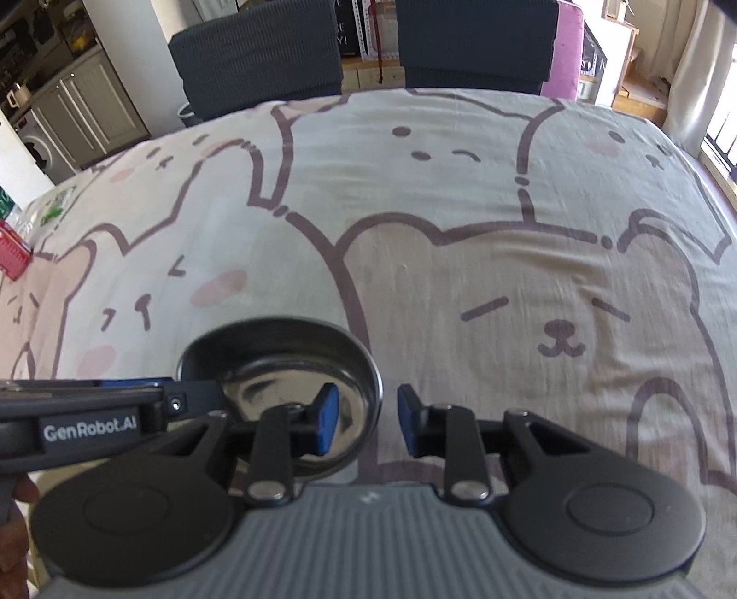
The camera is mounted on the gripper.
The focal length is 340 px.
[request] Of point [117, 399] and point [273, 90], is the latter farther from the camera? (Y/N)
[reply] Y
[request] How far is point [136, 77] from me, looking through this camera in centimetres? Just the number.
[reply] 132.7
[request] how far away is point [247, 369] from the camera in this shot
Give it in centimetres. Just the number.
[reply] 18.3
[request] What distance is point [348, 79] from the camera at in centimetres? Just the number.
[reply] 157.7
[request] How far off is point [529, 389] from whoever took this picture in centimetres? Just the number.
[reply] 19.0
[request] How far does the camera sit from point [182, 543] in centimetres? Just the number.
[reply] 3.9
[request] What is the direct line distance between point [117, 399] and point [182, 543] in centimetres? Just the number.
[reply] 8.6
